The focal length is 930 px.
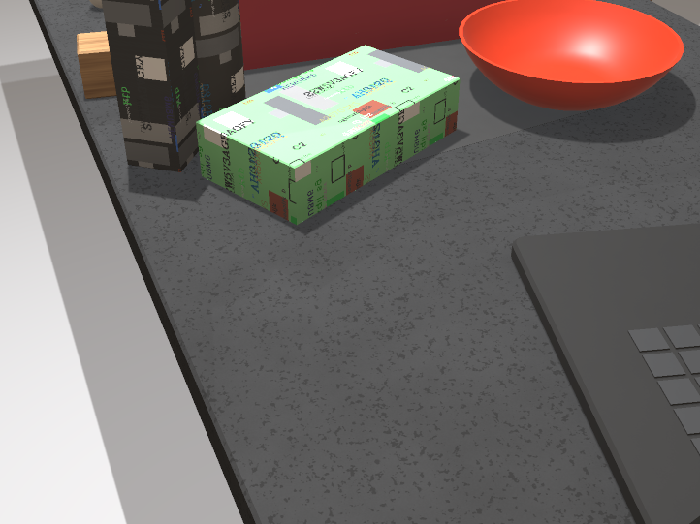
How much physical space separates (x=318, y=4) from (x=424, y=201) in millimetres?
243

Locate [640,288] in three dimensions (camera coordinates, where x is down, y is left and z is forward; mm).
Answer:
(14, -160, 509)

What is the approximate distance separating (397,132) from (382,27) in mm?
200

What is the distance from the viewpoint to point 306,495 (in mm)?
407

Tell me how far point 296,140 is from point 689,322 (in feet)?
0.842

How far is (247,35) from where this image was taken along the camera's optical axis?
2.462 ft

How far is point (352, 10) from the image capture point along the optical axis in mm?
770

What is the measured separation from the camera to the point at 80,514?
45.07 inches

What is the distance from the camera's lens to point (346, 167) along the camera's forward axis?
59.4 cm

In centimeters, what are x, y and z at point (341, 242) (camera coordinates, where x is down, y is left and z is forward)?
(-1.2, 0.5, 56.5)

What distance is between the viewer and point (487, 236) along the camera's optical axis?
570 mm

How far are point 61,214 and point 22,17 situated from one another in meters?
1.017

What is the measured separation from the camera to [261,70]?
0.767 m

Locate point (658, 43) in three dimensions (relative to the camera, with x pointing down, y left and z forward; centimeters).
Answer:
(-17.4, -24.5, 73.1)

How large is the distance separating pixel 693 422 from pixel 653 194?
225 millimetres

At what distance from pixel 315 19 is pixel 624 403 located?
0.451 m

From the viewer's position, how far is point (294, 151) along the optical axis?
1.869ft

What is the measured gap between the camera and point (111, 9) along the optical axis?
573 mm
